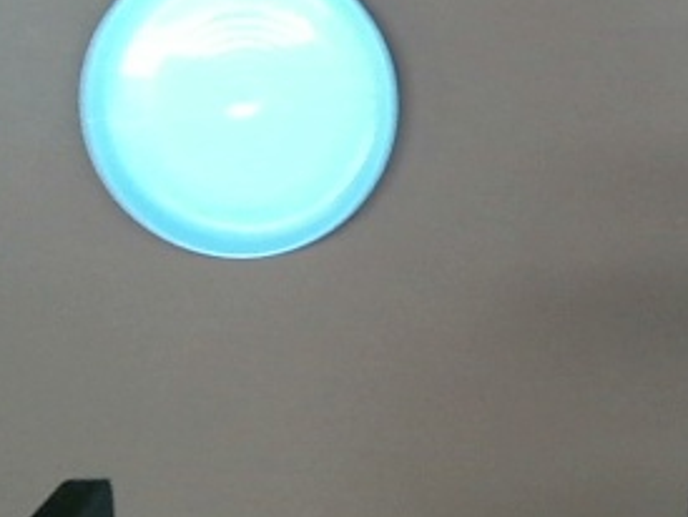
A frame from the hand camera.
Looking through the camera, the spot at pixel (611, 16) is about 57cm away.
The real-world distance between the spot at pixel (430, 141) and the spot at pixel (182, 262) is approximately 17cm.
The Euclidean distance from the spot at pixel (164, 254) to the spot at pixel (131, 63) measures 12cm.
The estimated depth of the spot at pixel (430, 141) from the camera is 60cm.
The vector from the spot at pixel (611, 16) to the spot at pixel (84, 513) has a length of 50cm.
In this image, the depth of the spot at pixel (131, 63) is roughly 60cm.
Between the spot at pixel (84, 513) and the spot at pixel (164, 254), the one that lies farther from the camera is the spot at pixel (164, 254).
